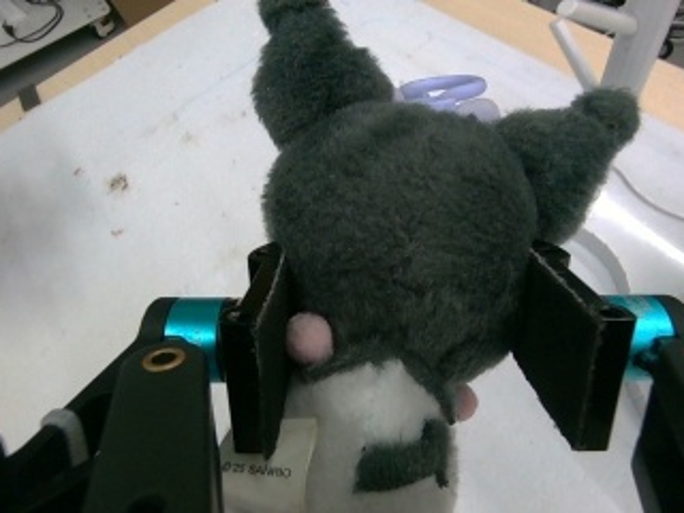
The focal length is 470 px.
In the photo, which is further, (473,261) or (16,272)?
(16,272)

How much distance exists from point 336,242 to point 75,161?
436 mm

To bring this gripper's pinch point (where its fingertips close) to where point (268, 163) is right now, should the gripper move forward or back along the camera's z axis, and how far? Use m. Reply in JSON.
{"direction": "forward", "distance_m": 0.270}

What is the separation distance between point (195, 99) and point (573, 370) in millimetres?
443

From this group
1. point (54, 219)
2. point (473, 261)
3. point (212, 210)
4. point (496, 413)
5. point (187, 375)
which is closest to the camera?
point (187, 375)

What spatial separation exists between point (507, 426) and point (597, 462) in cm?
4.6

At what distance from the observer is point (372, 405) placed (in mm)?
78

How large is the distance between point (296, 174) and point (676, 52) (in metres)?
1.453

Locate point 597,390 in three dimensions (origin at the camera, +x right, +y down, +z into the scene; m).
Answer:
(0.041, 0.022, 0.074)

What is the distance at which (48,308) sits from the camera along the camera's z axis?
0.355m

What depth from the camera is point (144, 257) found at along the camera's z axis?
0.360m

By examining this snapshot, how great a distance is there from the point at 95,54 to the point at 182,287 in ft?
1.233

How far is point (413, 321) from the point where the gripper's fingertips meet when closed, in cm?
2.8

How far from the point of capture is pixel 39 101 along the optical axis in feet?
1.704

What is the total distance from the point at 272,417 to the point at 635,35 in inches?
8.43

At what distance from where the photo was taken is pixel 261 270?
8.8 cm

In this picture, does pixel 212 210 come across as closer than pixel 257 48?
Yes

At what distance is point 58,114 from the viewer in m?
0.478

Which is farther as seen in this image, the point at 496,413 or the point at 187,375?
the point at 496,413

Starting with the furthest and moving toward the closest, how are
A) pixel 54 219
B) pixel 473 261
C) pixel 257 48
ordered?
pixel 257 48 → pixel 54 219 → pixel 473 261

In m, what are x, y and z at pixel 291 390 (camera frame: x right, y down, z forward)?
(-0.009, 0.025, 0.087)

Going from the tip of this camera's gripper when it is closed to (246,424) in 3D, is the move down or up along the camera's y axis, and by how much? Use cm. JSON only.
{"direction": "down", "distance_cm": 1.9}

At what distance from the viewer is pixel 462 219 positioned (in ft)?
0.280

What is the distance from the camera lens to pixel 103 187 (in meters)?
0.410

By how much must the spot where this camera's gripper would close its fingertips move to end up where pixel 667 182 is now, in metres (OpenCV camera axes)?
(0.205, -0.058, 0.189)

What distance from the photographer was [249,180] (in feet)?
1.239

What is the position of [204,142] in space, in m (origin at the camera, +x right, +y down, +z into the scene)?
(-0.121, -0.101, 0.411)
